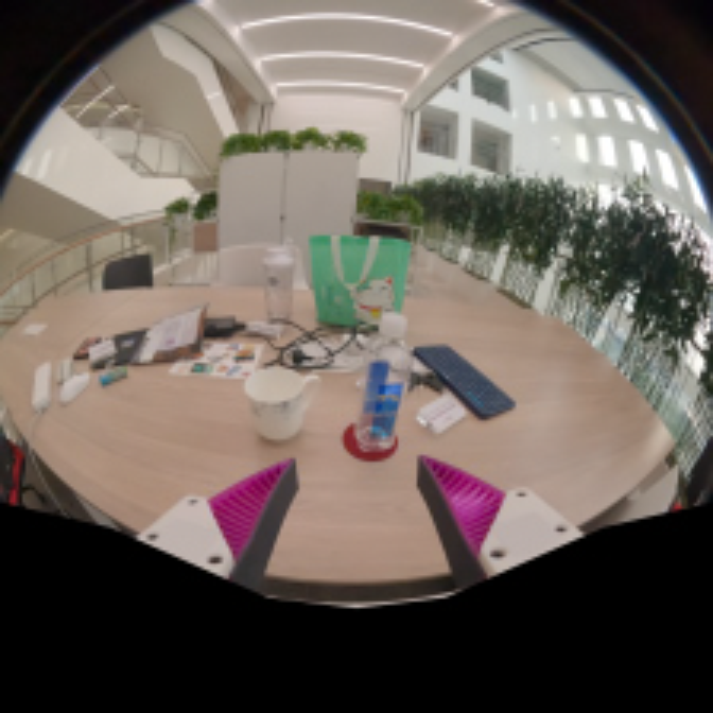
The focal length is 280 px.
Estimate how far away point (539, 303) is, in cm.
253.5
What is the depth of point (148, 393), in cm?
45.0
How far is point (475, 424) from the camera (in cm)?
48.6
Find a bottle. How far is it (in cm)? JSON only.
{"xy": [278, 262], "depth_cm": 68.3}
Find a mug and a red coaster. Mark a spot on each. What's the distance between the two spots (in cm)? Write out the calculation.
Mug: pixel (284, 412), depth ≈ 37.1 cm
Red coaster: pixel (348, 440), depth ≈ 42.9 cm
Offset in the image plane ≈ 10.4 cm
Depth offset = 42.9 − 37.1 = 5.8 cm
Straight-line distance = √(offset in the image plane² + depth offset²) = √(10.4² + 5.8²) = 11.9 cm
